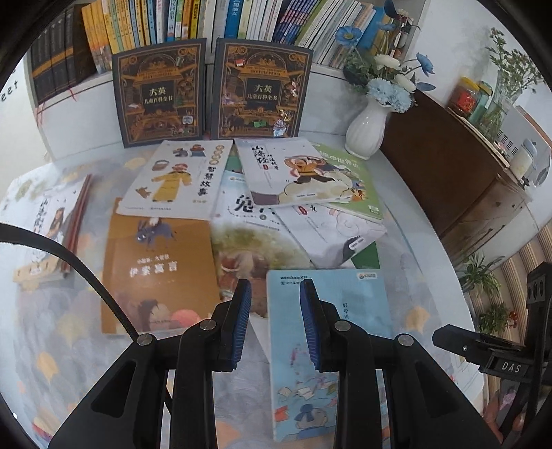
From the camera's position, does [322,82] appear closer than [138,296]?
No

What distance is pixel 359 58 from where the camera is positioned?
338mm

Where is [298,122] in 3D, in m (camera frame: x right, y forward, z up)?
(0.058, 0.443, 0.250)

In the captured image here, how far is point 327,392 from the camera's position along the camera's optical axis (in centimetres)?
18.7

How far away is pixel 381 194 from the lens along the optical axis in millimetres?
432

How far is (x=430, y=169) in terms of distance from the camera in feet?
1.334

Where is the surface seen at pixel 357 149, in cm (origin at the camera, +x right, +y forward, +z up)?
(21.2, 47.9, 20.4)

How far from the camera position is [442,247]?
1.255 ft

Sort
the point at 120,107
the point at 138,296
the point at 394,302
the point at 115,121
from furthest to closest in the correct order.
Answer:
1. the point at 115,121
2. the point at 120,107
3. the point at 394,302
4. the point at 138,296

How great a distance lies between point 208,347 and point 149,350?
2.3 cm

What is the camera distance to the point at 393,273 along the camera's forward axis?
1.003 ft

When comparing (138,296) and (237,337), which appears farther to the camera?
(138,296)

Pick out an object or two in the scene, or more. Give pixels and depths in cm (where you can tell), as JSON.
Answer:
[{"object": "brown cabinet", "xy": [448, 165], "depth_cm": 34.6}, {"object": "full bookshelf", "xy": [206, 17]}, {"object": "light blue book", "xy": [348, 311], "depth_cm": 24.0}, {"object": "orange-brown book", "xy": [155, 266], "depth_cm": 24.0}]

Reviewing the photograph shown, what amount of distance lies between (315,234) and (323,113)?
37.9 centimetres

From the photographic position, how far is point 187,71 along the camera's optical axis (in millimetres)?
305

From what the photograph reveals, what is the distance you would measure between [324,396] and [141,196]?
0.390m

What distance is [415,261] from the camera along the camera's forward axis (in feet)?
1.095

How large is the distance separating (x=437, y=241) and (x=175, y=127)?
0.656m
